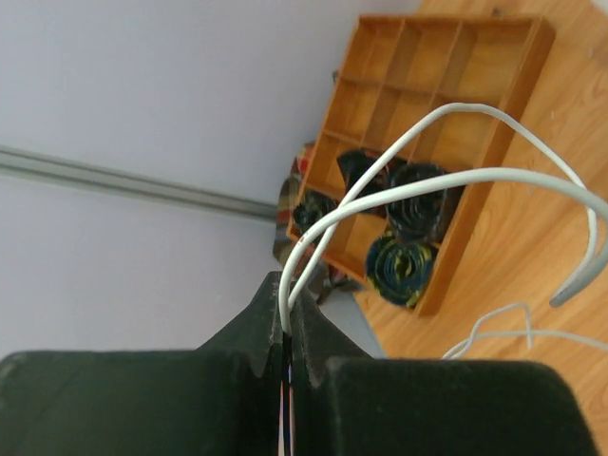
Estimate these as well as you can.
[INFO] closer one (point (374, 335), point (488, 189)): Point (488, 189).
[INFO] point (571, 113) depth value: 425 mm.
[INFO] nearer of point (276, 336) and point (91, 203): Point (276, 336).
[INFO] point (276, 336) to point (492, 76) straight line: 505 mm.
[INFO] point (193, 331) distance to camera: 517 mm.
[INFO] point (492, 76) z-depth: 492 mm.
